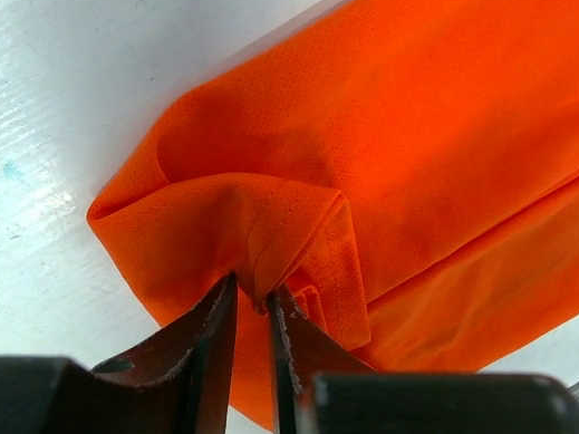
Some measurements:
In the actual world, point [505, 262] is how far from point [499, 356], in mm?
63
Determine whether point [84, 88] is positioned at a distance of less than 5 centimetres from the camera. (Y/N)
N
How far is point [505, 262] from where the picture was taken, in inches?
8.1
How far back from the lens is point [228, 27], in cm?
12.3
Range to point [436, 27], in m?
0.138
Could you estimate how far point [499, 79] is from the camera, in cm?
15.9
